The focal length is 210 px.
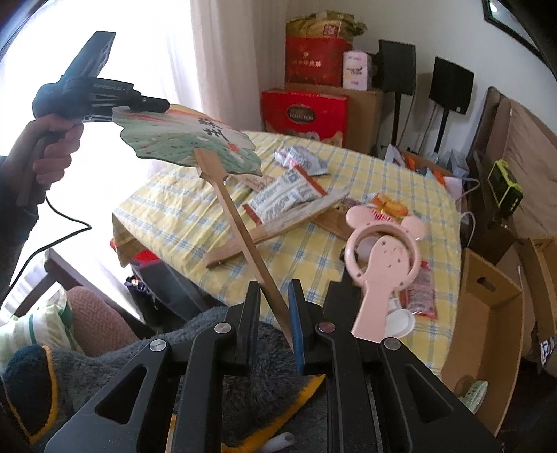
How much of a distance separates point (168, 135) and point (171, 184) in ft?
0.744

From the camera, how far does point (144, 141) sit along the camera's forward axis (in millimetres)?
169

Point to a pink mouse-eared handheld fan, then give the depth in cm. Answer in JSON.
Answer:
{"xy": [379, 258], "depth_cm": 19.5}

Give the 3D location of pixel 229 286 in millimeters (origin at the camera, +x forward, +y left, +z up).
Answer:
(225, 48, -60)

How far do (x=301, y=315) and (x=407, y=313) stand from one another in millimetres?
140

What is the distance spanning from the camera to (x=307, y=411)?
0.452 ft

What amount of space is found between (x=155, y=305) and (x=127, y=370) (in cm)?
79.4

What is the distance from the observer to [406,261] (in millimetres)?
185

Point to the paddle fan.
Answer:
[188,143]

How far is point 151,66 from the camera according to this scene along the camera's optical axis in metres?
0.384

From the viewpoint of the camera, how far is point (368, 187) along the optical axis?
34.0 centimetres

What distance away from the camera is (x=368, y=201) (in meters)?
0.311

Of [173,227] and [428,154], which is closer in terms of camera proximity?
[173,227]

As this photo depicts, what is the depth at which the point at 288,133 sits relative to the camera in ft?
2.579

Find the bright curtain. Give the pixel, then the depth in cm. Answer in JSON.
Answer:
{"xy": [223, 52], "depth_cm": 46.4}

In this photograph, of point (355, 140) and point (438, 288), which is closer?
point (438, 288)

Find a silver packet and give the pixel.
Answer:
[303,160]

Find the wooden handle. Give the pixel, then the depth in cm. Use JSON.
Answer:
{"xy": [244, 240], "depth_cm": 14.1}

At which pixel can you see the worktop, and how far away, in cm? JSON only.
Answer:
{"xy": [400, 181], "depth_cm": 35.0}

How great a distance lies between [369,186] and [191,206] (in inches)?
11.94

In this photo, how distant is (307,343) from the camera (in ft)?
0.239

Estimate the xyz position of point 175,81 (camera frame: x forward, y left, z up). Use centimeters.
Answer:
(44.8, 27.4, 41.9)

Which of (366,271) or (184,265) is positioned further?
(184,265)
